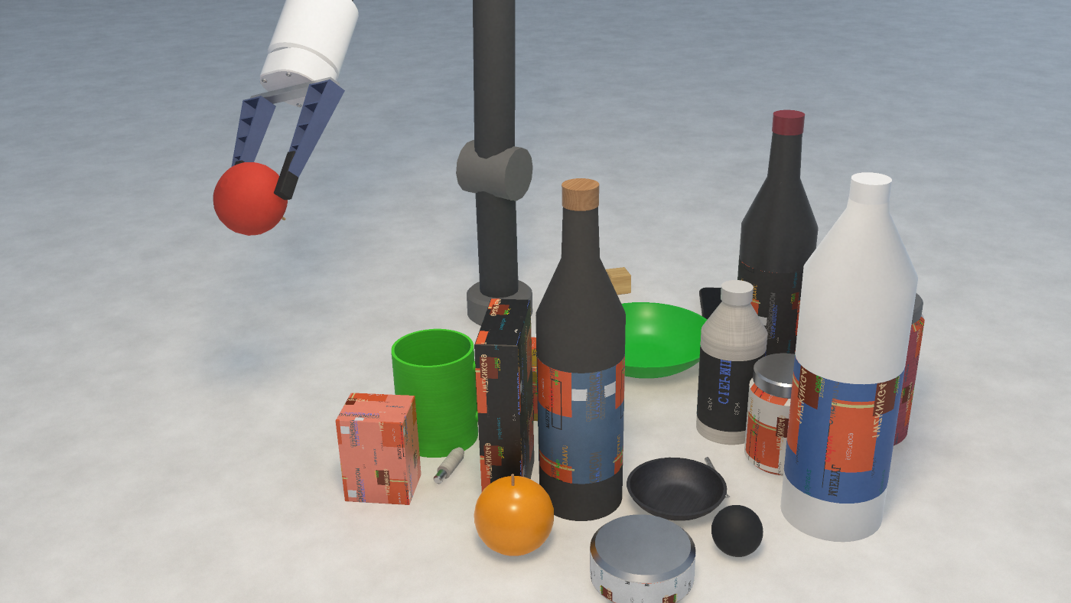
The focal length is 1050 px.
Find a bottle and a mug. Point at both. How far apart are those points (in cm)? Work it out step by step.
Bottle: pixel (848, 369), depth ≈ 82.9 cm
Mug: pixel (438, 388), depth ≈ 99.4 cm
Offset in the image plane ≈ 34.0 cm
Depth offset = 99.4 - 82.9 = 16.5 cm
Straight-line distance = √(offset in the image plane² + depth offset²) = √(34.0² + 16.5²) = 37.8 cm
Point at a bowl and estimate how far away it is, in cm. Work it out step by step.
Position in the image: (676, 488)
Edge pixels: (627, 489), (726, 489)
Span in pixels = 726 - 627 = 99 px
True span ≈ 8.9 cm
Distance from the camera = focal length × true span / span in pixels = 1050 × 8.9 / 99 = 94.4 cm
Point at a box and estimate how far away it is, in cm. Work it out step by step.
Position in the image: (505, 391)
Edge pixels: (501, 299), (506, 476)
Span in pixels = √((506 - 501)² + (476 - 299)²) = 177 px
True span ≈ 15.5 cm
Distance from the camera = focal length × true span / span in pixels = 1050 × 15.5 / 177 = 91.9 cm
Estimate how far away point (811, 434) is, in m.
0.87
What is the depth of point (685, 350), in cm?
120.2
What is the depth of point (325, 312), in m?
1.33
